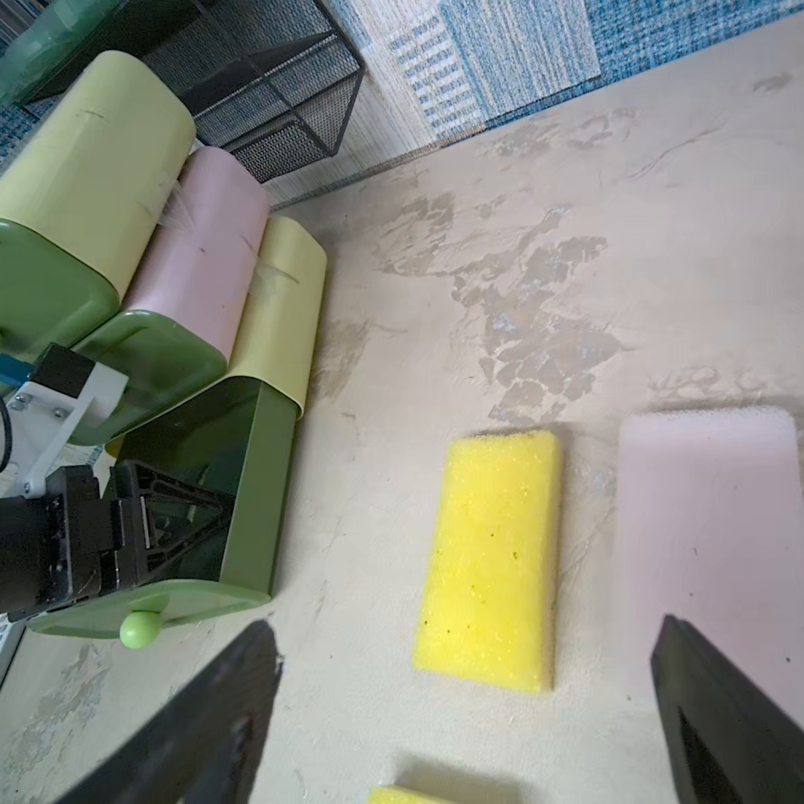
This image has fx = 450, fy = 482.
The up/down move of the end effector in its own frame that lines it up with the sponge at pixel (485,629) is 10.2 cm down.
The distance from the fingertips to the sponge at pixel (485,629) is 13.3 cm.
